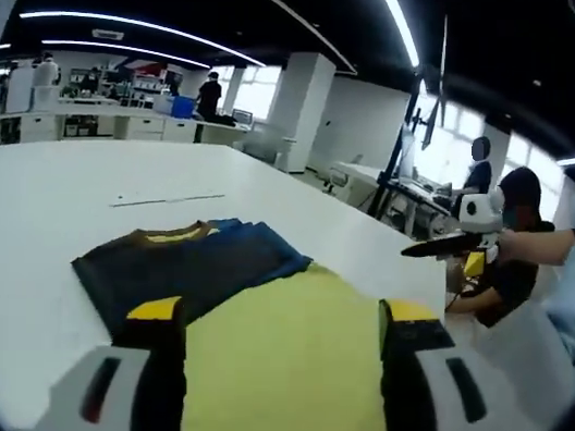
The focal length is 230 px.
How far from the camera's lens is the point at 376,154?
4.537 meters

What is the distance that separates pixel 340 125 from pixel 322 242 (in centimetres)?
499.2

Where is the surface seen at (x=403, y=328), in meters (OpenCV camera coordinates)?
(0.048, 0.047, 0.078)

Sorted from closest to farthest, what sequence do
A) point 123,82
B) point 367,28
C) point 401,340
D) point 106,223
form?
point 401,340, point 106,223, point 367,28, point 123,82

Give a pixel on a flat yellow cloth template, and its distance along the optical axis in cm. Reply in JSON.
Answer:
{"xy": [286, 376], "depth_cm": 18.9}

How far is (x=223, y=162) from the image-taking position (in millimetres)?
870

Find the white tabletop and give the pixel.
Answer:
(20, 210)

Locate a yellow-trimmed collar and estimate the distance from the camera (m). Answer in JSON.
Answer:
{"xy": [149, 238], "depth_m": 0.303}

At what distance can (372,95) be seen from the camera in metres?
4.370

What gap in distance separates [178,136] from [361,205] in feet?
6.987

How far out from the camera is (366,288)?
1.234 ft

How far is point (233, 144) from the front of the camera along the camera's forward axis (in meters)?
2.871

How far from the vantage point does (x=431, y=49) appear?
6.572 ft

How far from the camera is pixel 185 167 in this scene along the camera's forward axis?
683 mm

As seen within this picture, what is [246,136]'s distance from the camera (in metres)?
2.920

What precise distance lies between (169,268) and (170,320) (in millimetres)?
209

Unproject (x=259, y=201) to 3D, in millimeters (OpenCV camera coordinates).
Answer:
(-73, -36, 601)

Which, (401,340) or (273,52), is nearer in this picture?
(401,340)

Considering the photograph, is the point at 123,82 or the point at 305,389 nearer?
the point at 305,389

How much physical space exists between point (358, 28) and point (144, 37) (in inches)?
208.70
